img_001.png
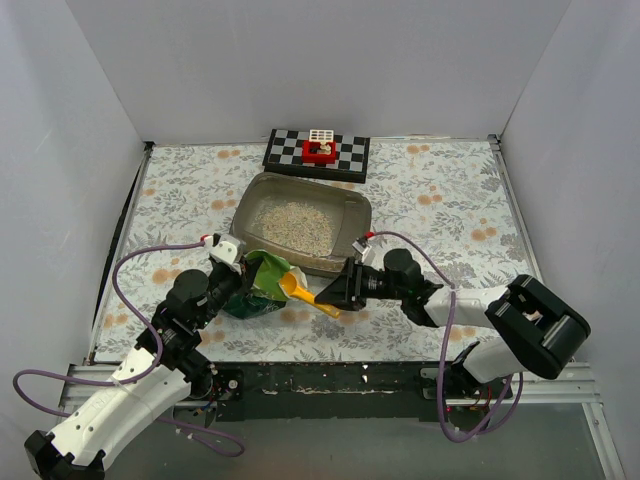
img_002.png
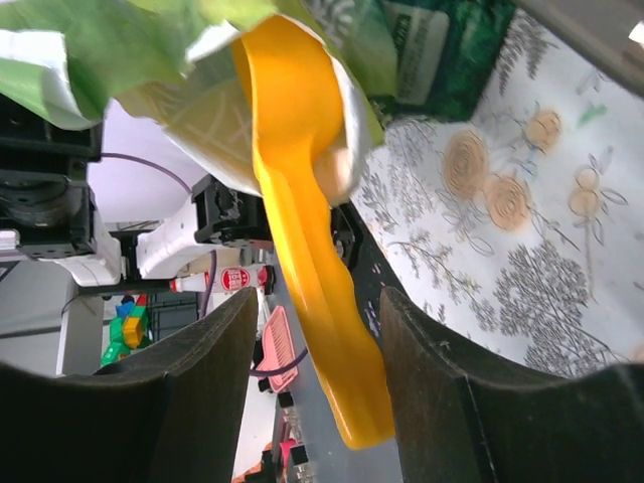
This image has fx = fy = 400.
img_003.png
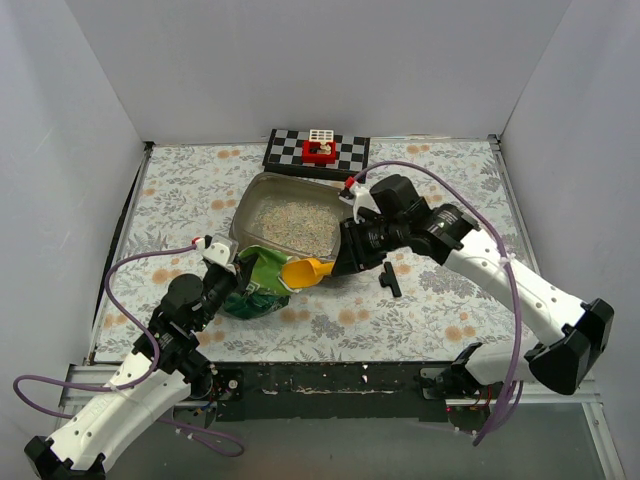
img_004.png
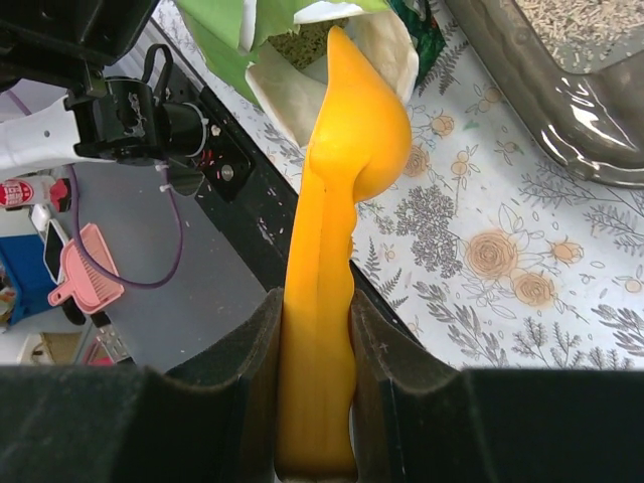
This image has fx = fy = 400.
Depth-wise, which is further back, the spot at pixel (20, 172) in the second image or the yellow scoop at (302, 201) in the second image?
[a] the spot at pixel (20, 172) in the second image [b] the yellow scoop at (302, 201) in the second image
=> a
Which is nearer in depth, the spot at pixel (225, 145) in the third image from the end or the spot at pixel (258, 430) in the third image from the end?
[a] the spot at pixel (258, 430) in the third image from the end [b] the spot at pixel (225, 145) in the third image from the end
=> b
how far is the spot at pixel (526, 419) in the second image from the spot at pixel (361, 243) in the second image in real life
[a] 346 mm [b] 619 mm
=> a
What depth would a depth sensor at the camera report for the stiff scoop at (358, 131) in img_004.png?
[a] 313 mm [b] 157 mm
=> b
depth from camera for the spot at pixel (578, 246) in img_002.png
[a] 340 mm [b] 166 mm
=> b
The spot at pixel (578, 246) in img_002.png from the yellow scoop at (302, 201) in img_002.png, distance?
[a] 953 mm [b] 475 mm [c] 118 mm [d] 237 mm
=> c
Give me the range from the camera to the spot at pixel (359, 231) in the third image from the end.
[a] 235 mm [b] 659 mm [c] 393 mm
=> c
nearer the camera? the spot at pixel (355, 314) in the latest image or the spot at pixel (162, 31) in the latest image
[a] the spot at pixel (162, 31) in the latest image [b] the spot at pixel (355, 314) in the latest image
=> b
